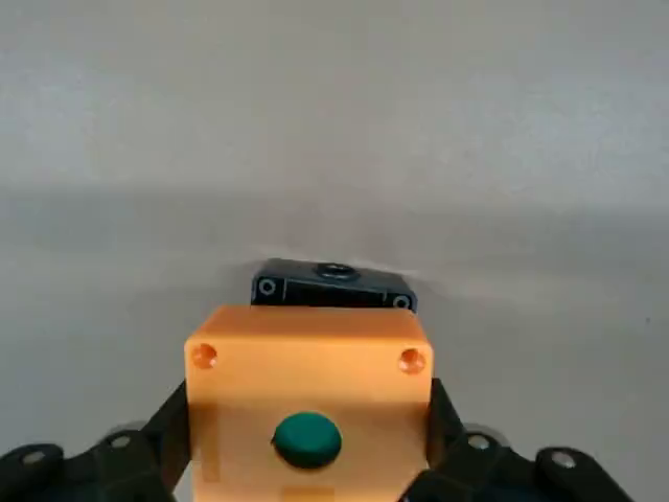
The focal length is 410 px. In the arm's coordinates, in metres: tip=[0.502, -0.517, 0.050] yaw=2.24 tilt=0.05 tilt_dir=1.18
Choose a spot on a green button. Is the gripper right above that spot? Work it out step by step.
Green button: pixel (307, 439)
Going straight down, the gripper lands at: (314, 388)
Gap right in the picture: about -0.002 m
Gap up in the picture: about -0.004 m
Picture right, in the arm's axes = (cos(yaw), sin(yaw)) = (cos(2.24), sin(2.24)) = (-0.620, 0.784)
Picture up, in the arm's axes = (-sin(yaw), cos(yaw)) = (-0.784, -0.620)
Move = gap right * picture right + gap up * picture up = -0.002 * (-0.620, 0.784) + (-0.004) * (-0.784, -0.620) = (0.004, 0.001) m
New position = tip + move = (0.502, -0.517) + (0.004, 0.001) = (0.506, -0.516) m
Length of the move = sqrt(0.004^2 + 0.001^2) = 0.004 m
Lined up (within 0.02 m)? 0.004 < 0.02, so yes
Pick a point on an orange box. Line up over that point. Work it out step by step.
Orange box: pixel (263, 365)
Going straight down, the gripper lands at: (314, 388)
Gap right in the picture: about -0.015 m
Gap up in the picture: about 0.022 m
Picture right, in the arm's axes = (cos(yaw), sin(yaw)) = (cos(2.24), sin(2.24)) = (-0.620, 0.784)
Picture up, in the arm's axes = (-sin(yaw), cos(yaw)) = (-0.784, -0.620)
Move = gap right * picture right + gap up * picture up = -0.015 * (-0.620, 0.784) + 0.022 * (-0.784, -0.620) = (-0.008, -0.025) m
New position = tip + move = (0.502, -0.517) + (-0.008, -0.025) = (0.494, -0.542) m
Length of the move = sqrt((-0.008)^2 + (-0.025)^2) = 0.026 m
Lined up already (within 0.02 m)? 0.026 >= 0.02, so no
